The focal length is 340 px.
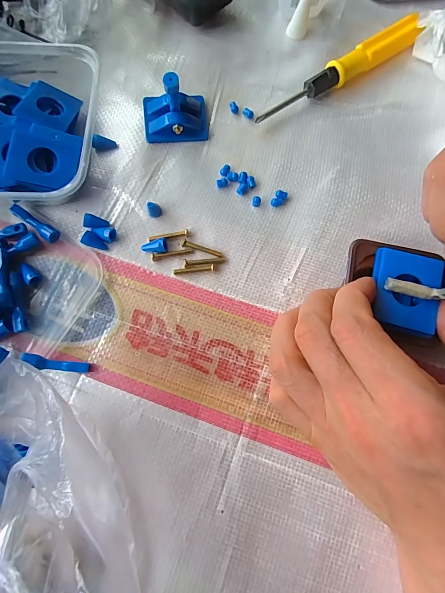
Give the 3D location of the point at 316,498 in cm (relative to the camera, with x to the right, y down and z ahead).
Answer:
(5.0, 10.9, 20.1)

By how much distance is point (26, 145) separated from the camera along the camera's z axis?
196mm

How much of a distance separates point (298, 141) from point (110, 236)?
0.15 meters

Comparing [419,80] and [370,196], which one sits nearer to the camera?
[370,196]

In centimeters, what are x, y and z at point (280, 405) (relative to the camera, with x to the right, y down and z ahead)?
(3.0, 5.7, 19.1)

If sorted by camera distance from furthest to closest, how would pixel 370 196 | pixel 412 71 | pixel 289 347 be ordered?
pixel 412 71 → pixel 370 196 → pixel 289 347

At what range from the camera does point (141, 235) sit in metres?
0.22

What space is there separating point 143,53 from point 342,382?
0.27 meters

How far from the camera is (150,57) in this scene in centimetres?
24.2

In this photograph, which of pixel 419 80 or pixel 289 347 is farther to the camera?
pixel 419 80

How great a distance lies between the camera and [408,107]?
0.809 ft

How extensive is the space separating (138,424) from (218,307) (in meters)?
0.08

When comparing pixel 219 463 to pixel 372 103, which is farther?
pixel 372 103

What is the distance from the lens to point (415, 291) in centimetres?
18.7

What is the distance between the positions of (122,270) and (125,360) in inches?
2.22

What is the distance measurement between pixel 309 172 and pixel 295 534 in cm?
21.7

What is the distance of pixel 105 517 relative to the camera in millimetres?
154

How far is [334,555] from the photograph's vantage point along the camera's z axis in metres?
0.20

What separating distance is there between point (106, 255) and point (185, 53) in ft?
0.55

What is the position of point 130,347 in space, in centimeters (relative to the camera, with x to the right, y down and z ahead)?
(-5.7, 3.1, 20.8)

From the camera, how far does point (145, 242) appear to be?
0.724ft

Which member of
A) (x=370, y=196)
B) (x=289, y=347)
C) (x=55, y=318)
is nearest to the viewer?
(x=289, y=347)

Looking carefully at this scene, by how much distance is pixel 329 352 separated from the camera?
0.545ft
